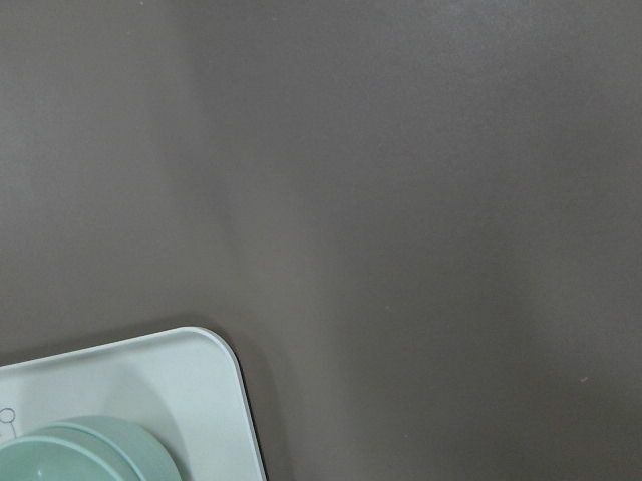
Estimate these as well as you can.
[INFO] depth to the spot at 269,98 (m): 0.294
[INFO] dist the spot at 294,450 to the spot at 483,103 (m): 0.242
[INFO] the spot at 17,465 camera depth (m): 0.282
